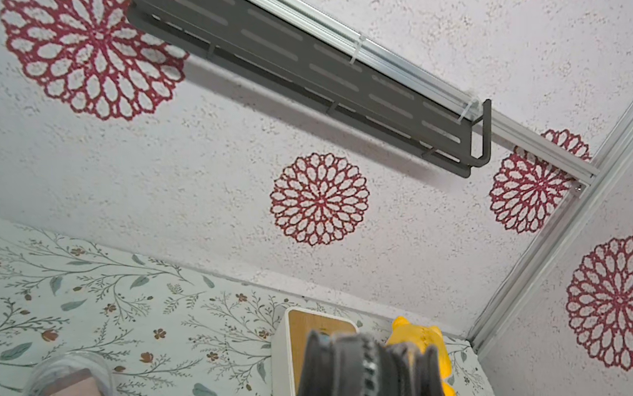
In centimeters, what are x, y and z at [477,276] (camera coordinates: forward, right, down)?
(83.9, 34.1, 15.6)

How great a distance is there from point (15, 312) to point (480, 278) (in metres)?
0.751

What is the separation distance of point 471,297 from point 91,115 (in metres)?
0.743

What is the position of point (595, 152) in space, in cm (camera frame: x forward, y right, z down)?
(71.6, 52.4, -8.0)

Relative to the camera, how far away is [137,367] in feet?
1.743

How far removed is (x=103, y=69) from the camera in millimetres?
607

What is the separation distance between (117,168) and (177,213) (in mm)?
104

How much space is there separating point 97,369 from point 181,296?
177mm

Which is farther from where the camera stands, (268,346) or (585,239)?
(585,239)

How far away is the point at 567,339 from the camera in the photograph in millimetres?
710

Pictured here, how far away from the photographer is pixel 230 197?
709mm

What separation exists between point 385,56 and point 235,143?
257 mm

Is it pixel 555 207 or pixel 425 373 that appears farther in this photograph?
pixel 555 207

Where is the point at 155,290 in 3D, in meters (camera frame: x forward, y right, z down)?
(0.638, -0.222, 0.124)

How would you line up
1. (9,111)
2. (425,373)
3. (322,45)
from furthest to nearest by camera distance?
(9,111) → (322,45) → (425,373)

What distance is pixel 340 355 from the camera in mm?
77

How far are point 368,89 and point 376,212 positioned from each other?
0.244 m

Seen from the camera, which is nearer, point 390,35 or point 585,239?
point 390,35

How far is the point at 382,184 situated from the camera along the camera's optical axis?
72.0 centimetres

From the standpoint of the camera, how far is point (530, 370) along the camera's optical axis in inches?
30.21

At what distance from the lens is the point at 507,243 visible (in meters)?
0.804

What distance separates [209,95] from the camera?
24.87 inches

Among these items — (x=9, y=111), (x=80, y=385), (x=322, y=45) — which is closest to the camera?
(x=80, y=385)
